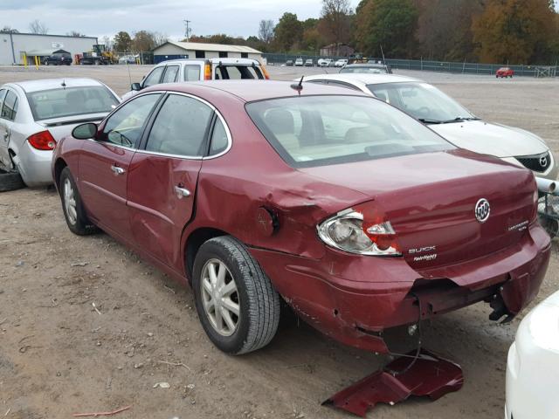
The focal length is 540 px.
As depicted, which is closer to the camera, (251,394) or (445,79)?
(251,394)

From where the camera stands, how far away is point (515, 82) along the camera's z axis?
46.0 m

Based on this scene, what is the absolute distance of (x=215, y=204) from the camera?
321 cm

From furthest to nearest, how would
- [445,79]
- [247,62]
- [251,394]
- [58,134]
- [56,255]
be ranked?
[445,79] > [247,62] > [58,134] > [56,255] > [251,394]

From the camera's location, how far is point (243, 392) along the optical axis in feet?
9.91

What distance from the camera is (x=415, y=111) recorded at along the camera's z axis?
7.33m

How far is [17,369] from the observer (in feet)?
10.7

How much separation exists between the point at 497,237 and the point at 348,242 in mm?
917

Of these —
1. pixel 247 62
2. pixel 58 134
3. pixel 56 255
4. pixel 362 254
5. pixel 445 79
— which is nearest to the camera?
pixel 362 254

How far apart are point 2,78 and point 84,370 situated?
1679 inches

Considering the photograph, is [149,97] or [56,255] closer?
[149,97]

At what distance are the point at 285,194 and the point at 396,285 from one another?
0.73 m

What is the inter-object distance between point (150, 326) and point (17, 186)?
5354 mm

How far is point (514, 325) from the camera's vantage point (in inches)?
148

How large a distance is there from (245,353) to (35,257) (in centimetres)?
284

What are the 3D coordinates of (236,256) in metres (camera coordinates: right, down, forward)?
(-0.25, 0.27, 3.06)

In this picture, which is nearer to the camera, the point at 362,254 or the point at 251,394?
the point at 362,254

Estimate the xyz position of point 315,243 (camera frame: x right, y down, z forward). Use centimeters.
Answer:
(18, 17, 263)

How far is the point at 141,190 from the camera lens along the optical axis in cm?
395

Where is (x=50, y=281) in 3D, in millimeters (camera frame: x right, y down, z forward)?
(-1938, 609, 4555)

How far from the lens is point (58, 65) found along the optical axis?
78.6 meters

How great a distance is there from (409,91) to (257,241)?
17.9ft

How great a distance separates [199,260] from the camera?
11.1 feet
